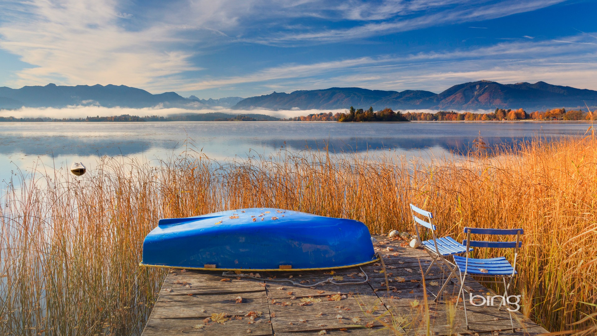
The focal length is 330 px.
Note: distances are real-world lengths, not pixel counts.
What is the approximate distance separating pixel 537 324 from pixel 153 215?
4927mm

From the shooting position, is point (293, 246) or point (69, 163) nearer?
point (293, 246)

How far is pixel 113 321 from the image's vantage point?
11.0 feet

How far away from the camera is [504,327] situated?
241cm

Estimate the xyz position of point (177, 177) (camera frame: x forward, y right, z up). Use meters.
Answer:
(5.79, -2.16, -0.17)

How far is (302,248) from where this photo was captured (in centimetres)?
330

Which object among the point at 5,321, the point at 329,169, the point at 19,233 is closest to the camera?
the point at 5,321

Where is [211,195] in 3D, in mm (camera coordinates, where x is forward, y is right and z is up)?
(5910, -1577, -505)

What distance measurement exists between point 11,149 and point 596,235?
2604 cm

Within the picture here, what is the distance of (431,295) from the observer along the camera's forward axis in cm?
290

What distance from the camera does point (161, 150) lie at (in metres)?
18.2

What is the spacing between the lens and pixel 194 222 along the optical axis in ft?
12.1

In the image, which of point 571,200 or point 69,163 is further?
point 69,163

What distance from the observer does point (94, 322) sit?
10.6 ft

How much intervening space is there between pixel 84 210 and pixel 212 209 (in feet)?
6.29

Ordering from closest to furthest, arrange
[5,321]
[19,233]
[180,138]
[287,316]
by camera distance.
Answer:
[287,316] → [5,321] → [19,233] → [180,138]

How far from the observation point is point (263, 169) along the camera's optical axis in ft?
21.6

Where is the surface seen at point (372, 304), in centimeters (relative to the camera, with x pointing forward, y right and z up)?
(272, 61, -114)

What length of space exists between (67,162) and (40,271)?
11.8 m

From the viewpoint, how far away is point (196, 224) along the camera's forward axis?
3.61 m

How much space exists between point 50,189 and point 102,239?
59.0 inches

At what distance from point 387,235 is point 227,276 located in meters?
2.50
